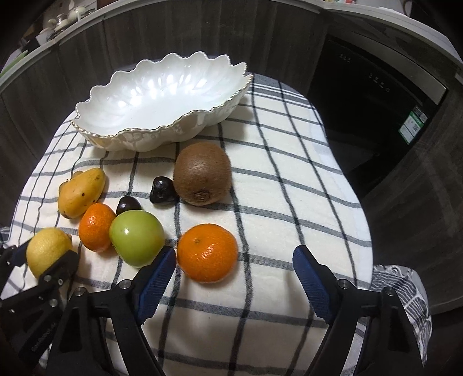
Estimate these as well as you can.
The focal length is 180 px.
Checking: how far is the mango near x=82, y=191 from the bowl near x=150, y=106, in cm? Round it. 20 cm
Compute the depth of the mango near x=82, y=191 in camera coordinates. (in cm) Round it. 14 cm
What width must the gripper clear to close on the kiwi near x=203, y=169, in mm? 53 mm
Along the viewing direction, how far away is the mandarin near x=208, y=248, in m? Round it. 0.12 m
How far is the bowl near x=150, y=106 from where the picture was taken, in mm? 259 mm
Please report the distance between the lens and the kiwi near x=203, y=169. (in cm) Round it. 15 cm
